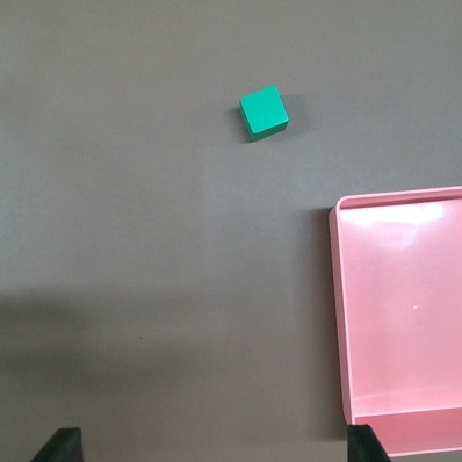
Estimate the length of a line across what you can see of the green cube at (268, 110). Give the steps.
True size: about 5.1 cm
Endpoints: (245, 119), (283, 105)
Size in the image = sqrt((283 - 245)^2 + (119 - 105)^2) = 40 px
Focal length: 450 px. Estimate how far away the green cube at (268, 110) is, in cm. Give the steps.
Depth = focal length * true size / size in the image = 450 * 5.1 / 40 = 57.4 cm
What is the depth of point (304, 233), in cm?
62.9
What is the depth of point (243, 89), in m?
0.61
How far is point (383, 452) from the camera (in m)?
0.13
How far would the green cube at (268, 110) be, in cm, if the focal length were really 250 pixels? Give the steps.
Depth = focal length * true size / size in the image = 250 * 5.1 / 40 = 31.9 cm
